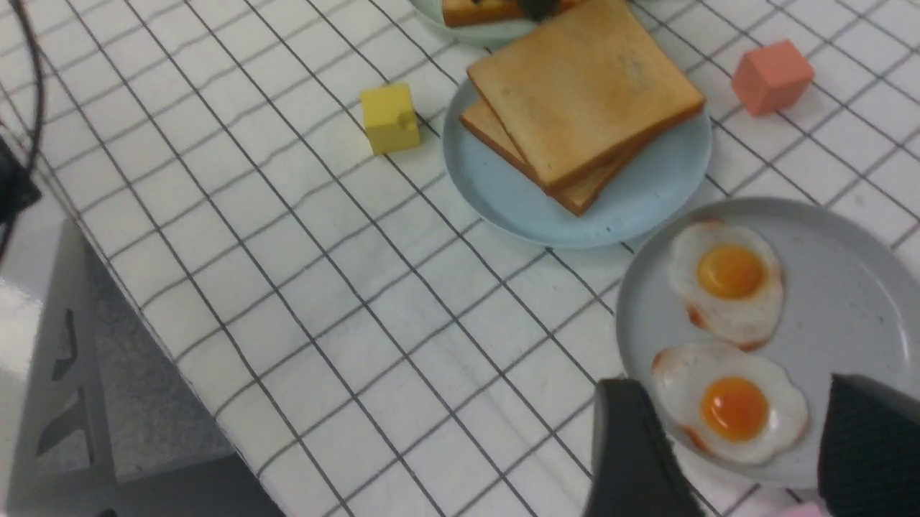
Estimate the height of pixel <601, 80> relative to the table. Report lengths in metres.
~0.05 meters
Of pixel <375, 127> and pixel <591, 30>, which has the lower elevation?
Pixel <375, 127>
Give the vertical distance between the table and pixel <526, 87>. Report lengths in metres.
~0.04 meters
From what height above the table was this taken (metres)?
~0.40 meters
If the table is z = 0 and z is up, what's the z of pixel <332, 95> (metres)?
~0.00 meters
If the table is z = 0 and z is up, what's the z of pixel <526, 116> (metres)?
~0.04 meters
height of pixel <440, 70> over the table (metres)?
~0.00 meters
